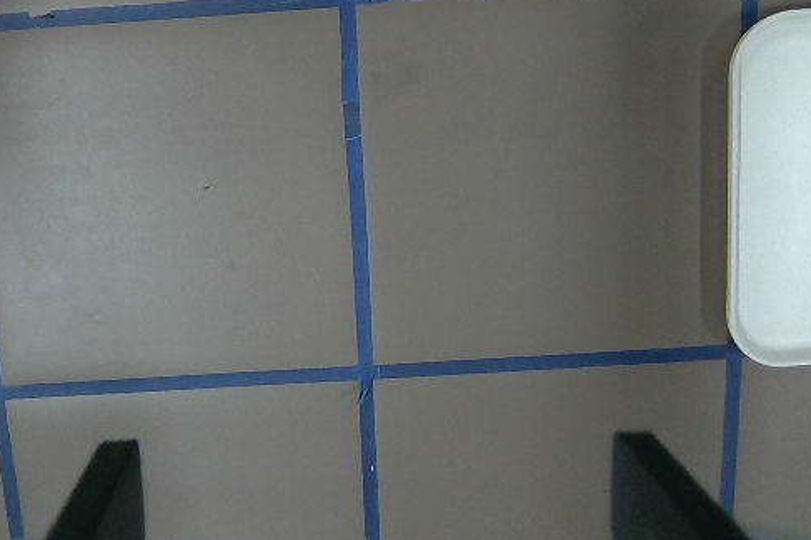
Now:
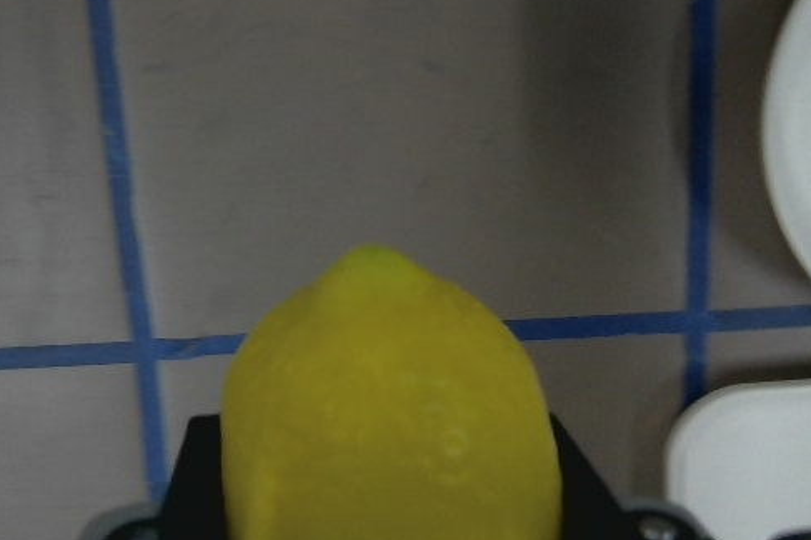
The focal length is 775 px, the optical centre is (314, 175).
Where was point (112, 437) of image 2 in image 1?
[321, 67]
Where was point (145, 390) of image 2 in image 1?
[346, 29]
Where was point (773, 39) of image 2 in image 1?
out of view
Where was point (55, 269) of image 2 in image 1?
out of view
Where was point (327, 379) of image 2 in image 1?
out of view
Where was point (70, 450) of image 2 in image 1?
[290, 78]
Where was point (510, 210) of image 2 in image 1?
out of view
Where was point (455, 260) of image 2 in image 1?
out of view
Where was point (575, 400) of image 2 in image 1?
[662, 33]
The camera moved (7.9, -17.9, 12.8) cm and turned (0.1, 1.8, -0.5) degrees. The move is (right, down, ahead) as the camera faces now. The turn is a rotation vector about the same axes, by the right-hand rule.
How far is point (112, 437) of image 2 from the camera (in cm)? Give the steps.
In image 1: (321, 67)
Lens distortion: small
With the camera's turn undone = (321, 67) rotated by (-0.1, -1.8, 0.5) degrees = (298, 68)
Parallax in y = 68 − 437 = -369 px
Pixels from centre = 68 − 175 = -107 px
Depth = (focal length × move down − pixels from centre × move ahead) ÷ parallax = (775 × (-17.9) − (-107) × 12.8) ÷ (-369) = (-13872.5 − (-1369.6)) ÷ (-369) = -12502.9 ÷ (-369) = 33.9 cm
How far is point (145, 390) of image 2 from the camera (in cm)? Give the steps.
In image 1: (346, 29)
Lens distortion: small
With the camera's turn undone = (346, 29) rotated by (-0.1, -1.8, 0.5) degrees = (323, 31)
Parallax in y = 31 − 390 = -359 px
Pixels from centre = 31 − 175 = -144 px
Depth = (focal length × move down − pixels from centre × move ahead) ÷ parallax = (775 × (-17.9) − (-144) × 12.8) ÷ (-359) = (-13872.5 − (-1843.2)) ÷ (-359) = -12029.3 ÷ (-359) = 33.5 cm
